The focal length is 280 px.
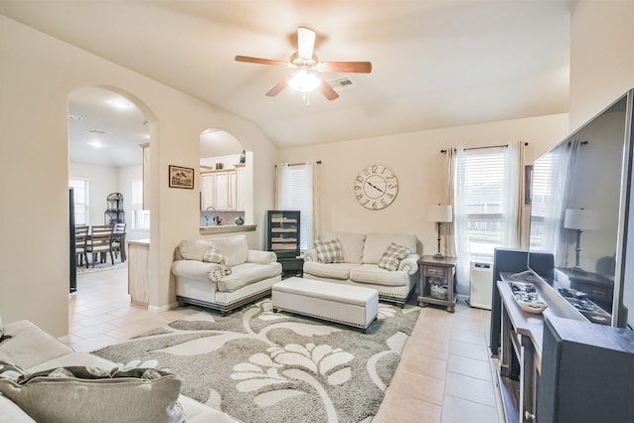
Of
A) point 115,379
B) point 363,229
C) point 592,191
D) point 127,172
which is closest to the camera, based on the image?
point 115,379

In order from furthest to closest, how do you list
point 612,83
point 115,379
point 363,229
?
point 363,229 → point 612,83 → point 115,379

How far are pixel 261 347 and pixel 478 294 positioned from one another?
2892 mm

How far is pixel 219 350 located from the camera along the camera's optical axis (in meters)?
2.55

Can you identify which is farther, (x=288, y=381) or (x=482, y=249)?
(x=482, y=249)

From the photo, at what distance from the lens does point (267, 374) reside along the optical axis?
2.17 meters

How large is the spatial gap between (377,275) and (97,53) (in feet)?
13.2

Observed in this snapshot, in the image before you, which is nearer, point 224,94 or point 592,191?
point 592,191

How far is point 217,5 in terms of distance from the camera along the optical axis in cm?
221

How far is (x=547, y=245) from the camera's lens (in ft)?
6.14

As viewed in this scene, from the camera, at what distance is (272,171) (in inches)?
220

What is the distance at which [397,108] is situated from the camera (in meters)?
4.06

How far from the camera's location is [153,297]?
3560 millimetres

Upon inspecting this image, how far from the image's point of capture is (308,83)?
256cm

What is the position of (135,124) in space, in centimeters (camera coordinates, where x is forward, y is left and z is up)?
(550, 357, 171)

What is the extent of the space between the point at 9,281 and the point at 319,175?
4140 millimetres

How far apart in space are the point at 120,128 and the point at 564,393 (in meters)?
7.18

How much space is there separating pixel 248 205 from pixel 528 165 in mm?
4339

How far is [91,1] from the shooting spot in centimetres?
219

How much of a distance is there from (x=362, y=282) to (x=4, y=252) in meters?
3.65

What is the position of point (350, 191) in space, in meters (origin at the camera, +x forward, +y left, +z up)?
(5.04, -0.60, 0.37)

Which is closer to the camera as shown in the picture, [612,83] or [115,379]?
[115,379]

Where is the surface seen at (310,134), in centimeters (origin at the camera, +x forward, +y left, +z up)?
(508, 12, 140)
